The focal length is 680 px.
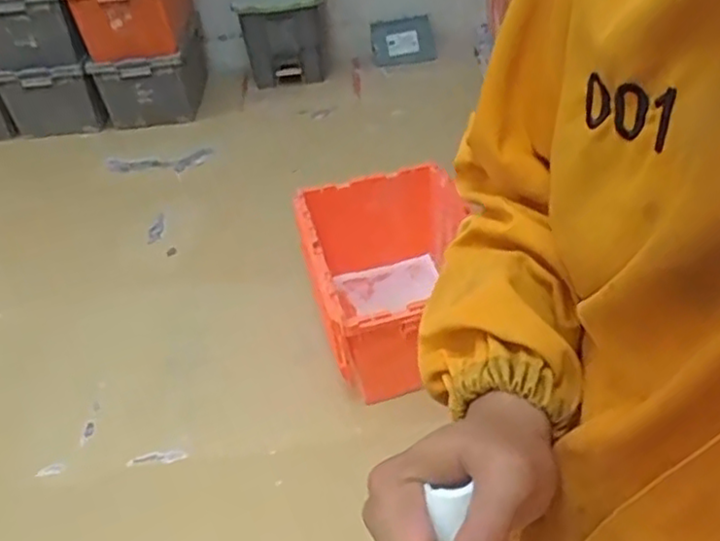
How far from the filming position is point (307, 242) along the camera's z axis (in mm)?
1810

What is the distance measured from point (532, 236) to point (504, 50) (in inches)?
4.18

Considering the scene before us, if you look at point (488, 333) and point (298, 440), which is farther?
point (298, 440)

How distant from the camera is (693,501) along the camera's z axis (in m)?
0.240

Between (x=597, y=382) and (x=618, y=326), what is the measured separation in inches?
2.68

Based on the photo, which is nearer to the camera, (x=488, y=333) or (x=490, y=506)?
(x=490, y=506)

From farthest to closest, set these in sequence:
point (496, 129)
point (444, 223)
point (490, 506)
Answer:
point (444, 223) > point (496, 129) > point (490, 506)

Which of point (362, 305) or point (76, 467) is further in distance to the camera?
point (362, 305)

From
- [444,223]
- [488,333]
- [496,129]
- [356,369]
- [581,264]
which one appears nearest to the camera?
[581,264]

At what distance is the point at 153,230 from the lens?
262.5cm

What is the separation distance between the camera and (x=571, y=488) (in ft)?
0.999

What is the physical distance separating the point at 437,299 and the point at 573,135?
0.156 meters

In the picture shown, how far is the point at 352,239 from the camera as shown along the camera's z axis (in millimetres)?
2140

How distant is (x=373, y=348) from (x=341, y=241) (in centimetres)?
55.6

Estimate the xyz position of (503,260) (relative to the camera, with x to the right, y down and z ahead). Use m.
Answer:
(0.078, -0.006, 0.369)

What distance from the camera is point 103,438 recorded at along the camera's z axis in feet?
6.054

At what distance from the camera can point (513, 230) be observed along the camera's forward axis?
38.5 cm

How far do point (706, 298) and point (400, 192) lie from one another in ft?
6.315

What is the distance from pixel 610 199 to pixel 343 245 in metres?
1.877

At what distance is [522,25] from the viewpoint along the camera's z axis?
0.379 metres

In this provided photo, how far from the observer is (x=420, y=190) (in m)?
2.170

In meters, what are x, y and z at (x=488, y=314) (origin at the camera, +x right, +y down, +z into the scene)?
(0.067, 0.023, 0.354)

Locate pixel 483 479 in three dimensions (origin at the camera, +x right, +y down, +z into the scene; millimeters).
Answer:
(49, 83, 269)
